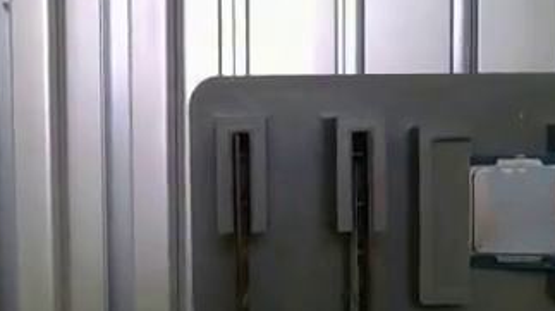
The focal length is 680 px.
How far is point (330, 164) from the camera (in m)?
0.219
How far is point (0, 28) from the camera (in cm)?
22.6
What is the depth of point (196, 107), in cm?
22.0
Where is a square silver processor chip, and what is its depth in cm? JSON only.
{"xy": [524, 196], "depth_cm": 21.6}
